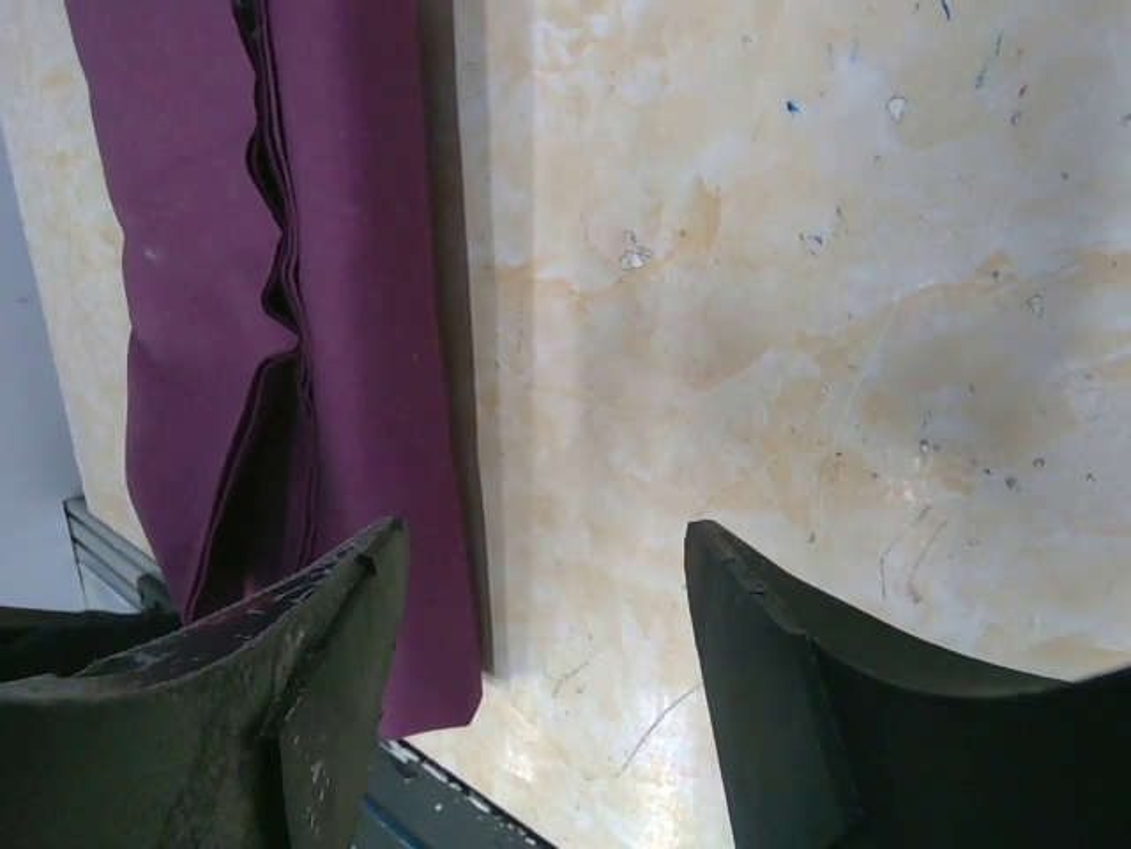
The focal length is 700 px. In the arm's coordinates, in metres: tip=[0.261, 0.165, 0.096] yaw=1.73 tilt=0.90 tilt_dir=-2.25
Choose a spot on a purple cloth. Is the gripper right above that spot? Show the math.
Purple cloth: at (265, 151)
Spot straight below the gripper: (729, 445)
Error right in the picture ~ -0.144 m
Error up in the picture ~ 0.089 m
Picture right, in the arm's axes = (cos(yaw), sin(yaw)) = (cos(1.73), sin(1.73)) = (-0.159, 0.987)
Picture up, in the arm's axes = (-sin(yaw), cos(yaw)) = (-0.987, -0.159)
Move = error right * picture right + error up * picture up = -0.144 * (-0.159, 0.987) + 0.089 * (-0.987, -0.159) = (-0.065, -0.156) m
Target = tip + move = (0.261, 0.165) + (-0.065, -0.156) = (0.196, 0.009) m
Length of the move = sqrt((-0.065)**2 + (-0.156)**2) = 0.169 m
Lined up (within 0.02 m)? 0.169 >= 0.02, so no
